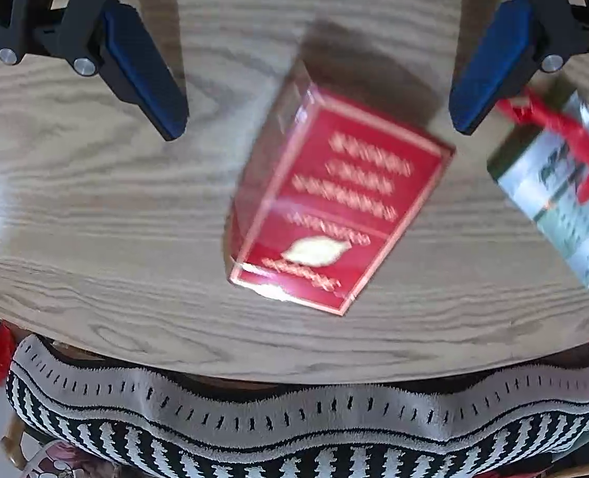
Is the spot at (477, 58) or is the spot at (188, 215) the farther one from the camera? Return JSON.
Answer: {"answer": "spot at (188, 215)"}
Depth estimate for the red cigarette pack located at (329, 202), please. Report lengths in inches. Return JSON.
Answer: {"answer_in": 4.1}
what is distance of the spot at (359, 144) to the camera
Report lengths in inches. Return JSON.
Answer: {"answer_in": 3.6}
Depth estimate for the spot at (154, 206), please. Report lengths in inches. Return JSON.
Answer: {"answer_in": 5.6}
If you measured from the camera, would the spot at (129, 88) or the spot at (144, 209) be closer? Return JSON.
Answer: {"answer": "spot at (129, 88)"}
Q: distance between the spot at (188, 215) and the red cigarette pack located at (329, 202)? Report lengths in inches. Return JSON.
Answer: {"answer_in": 2.9}
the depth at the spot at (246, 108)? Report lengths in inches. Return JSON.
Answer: {"answer_in": 4.4}
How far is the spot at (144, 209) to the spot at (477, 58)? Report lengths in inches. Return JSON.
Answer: {"answer_in": 6.0}
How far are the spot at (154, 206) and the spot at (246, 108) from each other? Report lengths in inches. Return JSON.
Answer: {"answer_in": 2.6}
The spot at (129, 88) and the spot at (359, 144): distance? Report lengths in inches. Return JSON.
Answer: {"answer_in": 2.8}
